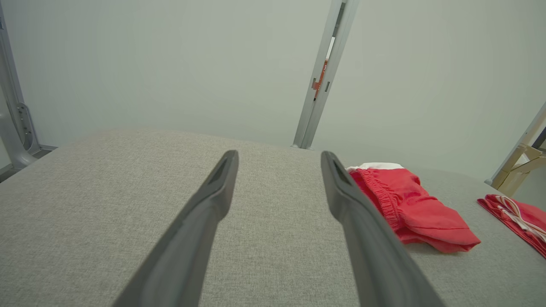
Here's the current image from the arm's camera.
Distance of pixel (291,18) from the lens? I need it in millimetres.
Answer:
634 millimeters.
Distance of pixel (370,74) from the lens? I need it in millimetres.
Answer:
726 millimeters.
Distance of pixel (166,72) from the lens? I need it in millimetres.
Answer:
680 millimeters.
Distance of pixel (503,111) from the lens? I need it in millimetres.
Answer:
820 millimeters.
Distance of pixel (119,29) from the lens? I need it in millimetres.
Answer:
615 millimeters.
Distance of pixel (120,95) from the lens? I need it in millimetres.
Answer:
703 millimeters.
Quick sanity check: pixel (306,14) more than 500 millimeters out from the camera? Write 1 for yes and 0 for no.
Answer:
1
